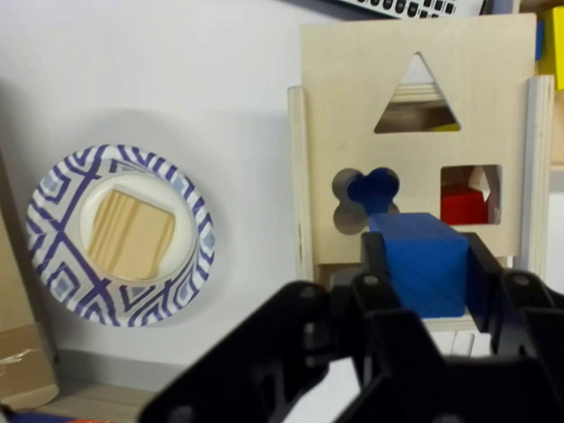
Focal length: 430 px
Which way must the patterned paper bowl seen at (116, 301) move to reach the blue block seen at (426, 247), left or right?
right

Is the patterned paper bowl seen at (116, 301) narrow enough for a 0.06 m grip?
No.

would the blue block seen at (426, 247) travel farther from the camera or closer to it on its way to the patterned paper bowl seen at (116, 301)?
farther

